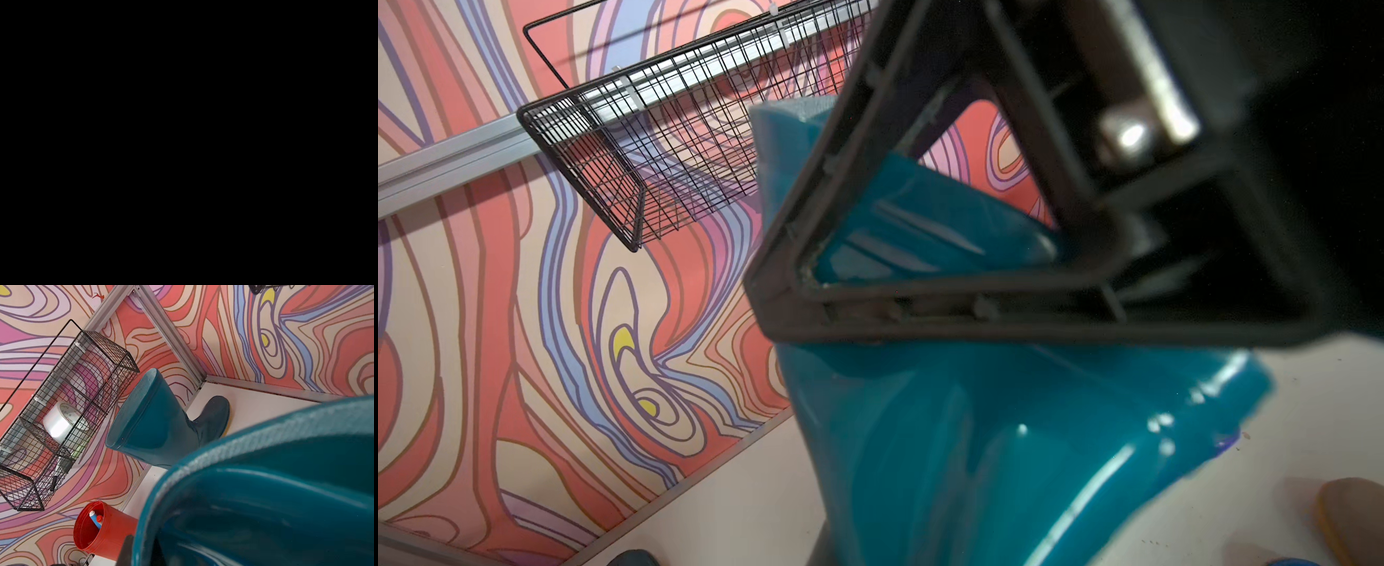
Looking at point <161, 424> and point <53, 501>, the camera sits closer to point <161, 424>.
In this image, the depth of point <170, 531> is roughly 104 mm.
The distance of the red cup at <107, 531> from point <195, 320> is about 539 mm.
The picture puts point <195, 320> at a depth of 612 mm.
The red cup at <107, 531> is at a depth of 474 mm.
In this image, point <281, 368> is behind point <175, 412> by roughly 119 mm.
